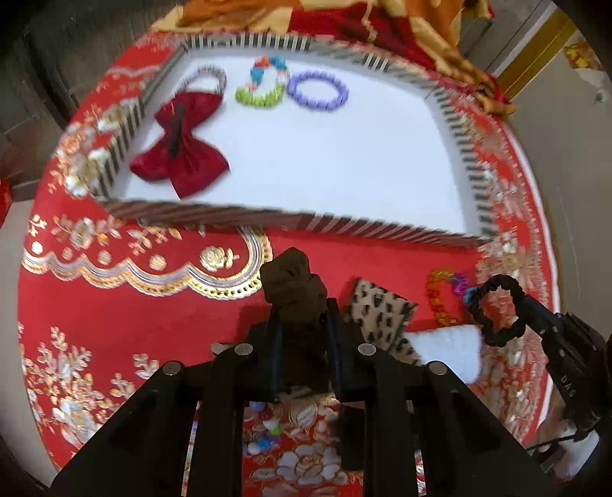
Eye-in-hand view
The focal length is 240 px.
(1) Give me the range from the camera to the spot at x=203, y=336. [cm] Digits only.
Solution: 13.9
(2) Give me the range from the camera to the spot at x=357, y=143. [cm] Digits only.
Solution: 20.1
(3) Give me the range from the camera to the spot at x=274, y=353. [cm] Digits only.
Solution: 7.9
